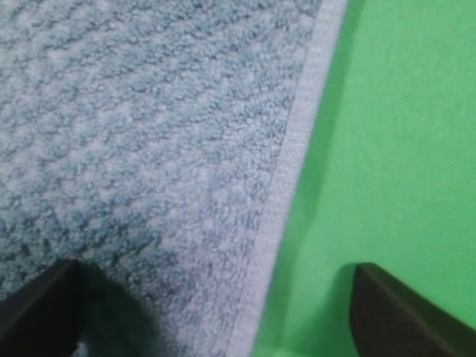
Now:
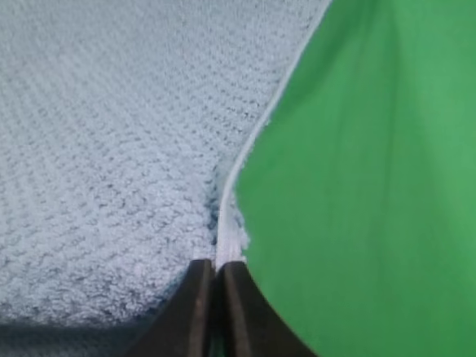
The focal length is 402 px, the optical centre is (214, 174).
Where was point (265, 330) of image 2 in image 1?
on the gripper
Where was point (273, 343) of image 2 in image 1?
on the gripper
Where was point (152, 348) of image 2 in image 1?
on the gripper
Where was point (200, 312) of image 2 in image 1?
on the gripper
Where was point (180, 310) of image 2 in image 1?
on the gripper
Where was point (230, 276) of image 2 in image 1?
on the gripper
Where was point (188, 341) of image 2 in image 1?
on the gripper
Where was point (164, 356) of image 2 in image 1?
on the gripper
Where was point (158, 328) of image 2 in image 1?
on the gripper
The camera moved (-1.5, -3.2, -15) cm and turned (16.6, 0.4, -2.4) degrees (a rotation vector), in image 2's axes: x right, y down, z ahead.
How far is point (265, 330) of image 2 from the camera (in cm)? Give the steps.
Match in image 1: it moves with the camera, so can't triangulate
Estimated depth ≈ 8.2 cm
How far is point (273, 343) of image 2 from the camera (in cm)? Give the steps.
Match in image 1: it moves with the camera, so can't triangulate
Estimated depth ≈ 7.7 cm
